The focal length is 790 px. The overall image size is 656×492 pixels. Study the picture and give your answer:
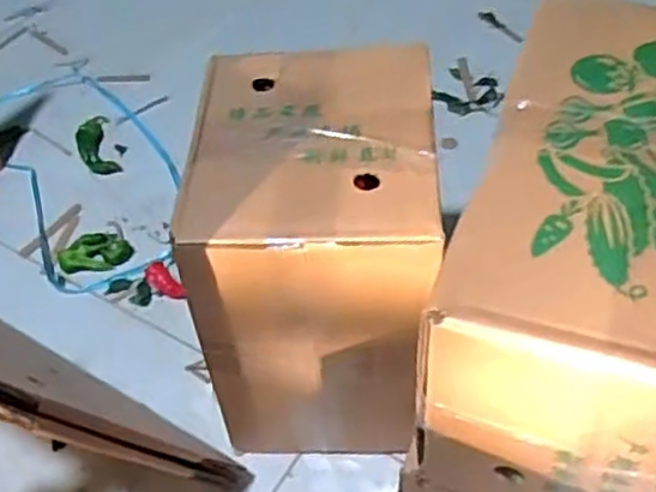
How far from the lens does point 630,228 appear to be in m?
0.404

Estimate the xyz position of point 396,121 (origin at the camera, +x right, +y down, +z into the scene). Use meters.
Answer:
(0.051, -0.092, 0.589)

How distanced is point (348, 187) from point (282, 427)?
26.4 cm

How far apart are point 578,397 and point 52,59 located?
1.078 metres

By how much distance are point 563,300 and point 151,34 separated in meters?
1.037

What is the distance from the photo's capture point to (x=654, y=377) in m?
0.355

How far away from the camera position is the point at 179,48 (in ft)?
4.032

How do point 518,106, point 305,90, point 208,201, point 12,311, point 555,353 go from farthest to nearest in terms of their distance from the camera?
point 12,311, point 305,90, point 208,201, point 518,106, point 555,353

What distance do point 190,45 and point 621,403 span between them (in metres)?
1.010

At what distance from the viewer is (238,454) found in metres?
0.738

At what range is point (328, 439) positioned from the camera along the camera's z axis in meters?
0.708

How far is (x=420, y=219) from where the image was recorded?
53.0cm

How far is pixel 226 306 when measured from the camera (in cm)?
56.5

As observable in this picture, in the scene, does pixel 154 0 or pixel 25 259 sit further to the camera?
pixel 154 0

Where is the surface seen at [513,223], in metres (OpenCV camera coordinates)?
(0.097, -0.012, 0.414)

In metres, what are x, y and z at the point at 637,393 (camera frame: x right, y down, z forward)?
(0.141, 0.067, 0.362)

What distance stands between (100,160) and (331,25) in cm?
44.8

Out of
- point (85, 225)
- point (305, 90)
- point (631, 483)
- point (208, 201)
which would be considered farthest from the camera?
point (85, 225)

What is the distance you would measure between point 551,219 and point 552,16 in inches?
7.04

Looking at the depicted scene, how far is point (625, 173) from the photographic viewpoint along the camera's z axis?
43.1 cm

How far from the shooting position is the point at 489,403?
409mm

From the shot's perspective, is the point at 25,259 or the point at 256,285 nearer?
the point at 256,285

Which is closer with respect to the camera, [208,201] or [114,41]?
[208,201]
